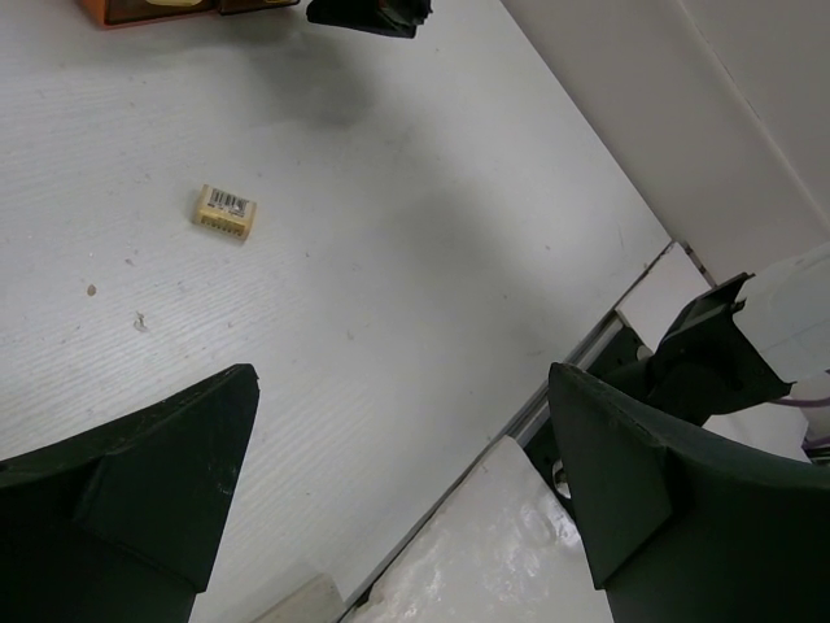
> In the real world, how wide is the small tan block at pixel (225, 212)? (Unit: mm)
Approx. 32 mm.
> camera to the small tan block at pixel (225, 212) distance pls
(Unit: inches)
Approx. 11.7 in.
